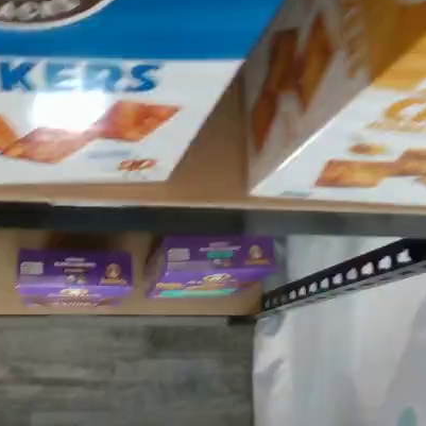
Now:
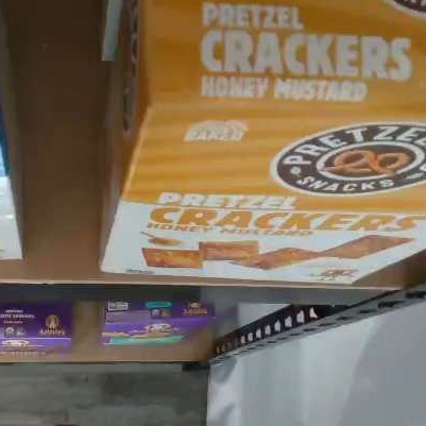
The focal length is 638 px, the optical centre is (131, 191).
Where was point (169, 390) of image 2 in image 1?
[214, 344]
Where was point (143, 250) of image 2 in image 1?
[330, 162]
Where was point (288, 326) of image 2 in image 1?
[366, 274]
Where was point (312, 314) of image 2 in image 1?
[405, 259]
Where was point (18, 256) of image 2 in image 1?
[165, 177]
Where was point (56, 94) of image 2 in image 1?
hidden
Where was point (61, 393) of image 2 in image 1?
[106, 346]
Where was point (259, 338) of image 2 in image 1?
[325, 289]
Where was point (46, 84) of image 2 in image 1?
out of view
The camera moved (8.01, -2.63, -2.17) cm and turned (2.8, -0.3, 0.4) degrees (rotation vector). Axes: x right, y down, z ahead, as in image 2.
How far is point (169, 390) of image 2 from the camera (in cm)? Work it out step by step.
In image 1: (214, 344)
Lens distortion: small
Corrected for the turn = (214, 344) rotated by (-2.8, 0.3, -0.4) degrees = (220, 377)
Shift in x = 220 - 169 = 51 px
Pixels from centre = 220 - 131 = 89 px
Depth = (focal length * move right - pixels from centre * move ahead) / shift = (638 * 8.01 - 89 * (-2.17)) / 51 = (5110.38 - (-193.13)) / 51 = 5303.51 / 51 = 104.0 cm
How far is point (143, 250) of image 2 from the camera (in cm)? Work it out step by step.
In image 1: (330, 162)
Lens distortion: small
Corrected for the turn = (330, 162) rotated by (-2.8, 0.3, -0.4) degrees = (333, 192)
Shift in x = 333 - 143 = 190 px
Pixels from centre = 333 - 131 = 202 px
Depth = (focal length * move right - pixels from centre * move ahead) / shift = (638 * 8.01 - 202 * (-2.17)) / 190 = (5110.38 - (-438.34)) / 190 = 5548.72 / 190 = 29.2 cm
